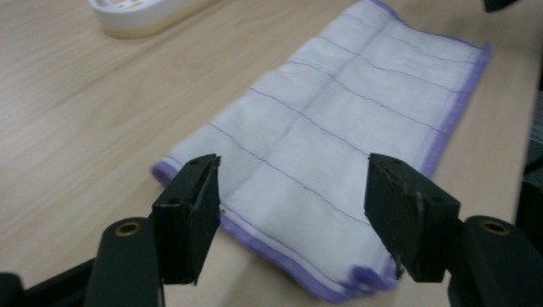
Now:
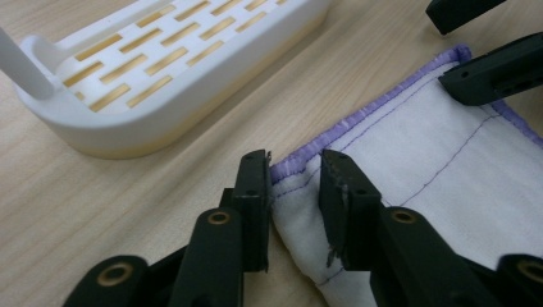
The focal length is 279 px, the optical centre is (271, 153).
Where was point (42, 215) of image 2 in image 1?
[99, 54]
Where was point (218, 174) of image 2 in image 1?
[175, 42]
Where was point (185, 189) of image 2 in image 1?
[160, 46]
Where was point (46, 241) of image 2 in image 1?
[101, 60]
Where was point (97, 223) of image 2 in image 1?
[122, 56]
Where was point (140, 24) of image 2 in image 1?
out of view
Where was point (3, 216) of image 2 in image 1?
[83, 54]
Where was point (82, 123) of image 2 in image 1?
[118, 11]
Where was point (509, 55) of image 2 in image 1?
moved
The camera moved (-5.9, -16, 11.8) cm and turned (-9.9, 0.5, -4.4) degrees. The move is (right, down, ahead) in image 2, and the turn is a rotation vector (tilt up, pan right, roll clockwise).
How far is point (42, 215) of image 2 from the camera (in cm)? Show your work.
Same point in image 1: (99, 54)
Lens distortion: small
Without the rotation = (99, 54) rotated by (9.9, -0.5, 4.4) degrees = (91, -20)
Parallax in y = -20 - 215 = -235 px
Pixels from centre = -20 - 153 = -173 px
Depth = (focal length * move down - pixels from centre * move ahead) / parallax = (279 * (-16) - (-173) * 11.8) / (-235) = (-4464 - (-2041.4)) / (-235) = -2422.6 / (-235) = 10.3 cm
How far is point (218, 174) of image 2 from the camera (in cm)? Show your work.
Same point in image 1: (175, 42)
Lens distortion: small
Without the rotation = (175, 42) rotated by (9.9, -0.5, 4.4) degrees = (175, -27)
Parallax in y = -27 - 174 = -201 px
Pixels from centre = -27 - 153 = -180 px
Depth = (focal length * move down - pixels from centre * move ahead) / parallax = (279 * (-16) - (-180) * 11.8) / (-201) = (-4464 - (-2124)) / (-201) = -2340 / (-201) = 11.6 cm
